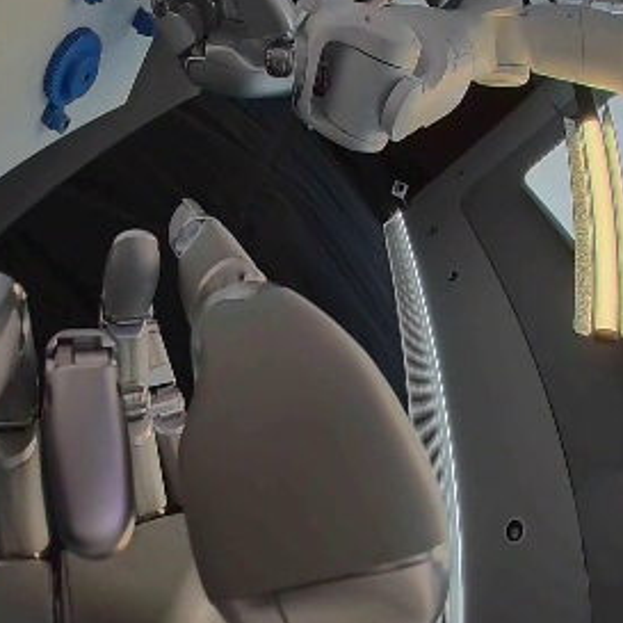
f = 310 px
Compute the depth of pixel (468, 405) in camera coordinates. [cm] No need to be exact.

155 centimeters

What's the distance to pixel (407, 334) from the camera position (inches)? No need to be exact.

82 inches

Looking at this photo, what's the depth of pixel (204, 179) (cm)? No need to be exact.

108 centimeters

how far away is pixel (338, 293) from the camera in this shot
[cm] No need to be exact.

161 centimeters

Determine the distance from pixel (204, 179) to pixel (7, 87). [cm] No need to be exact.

102 centimeters

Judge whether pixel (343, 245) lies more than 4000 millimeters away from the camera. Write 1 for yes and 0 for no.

0

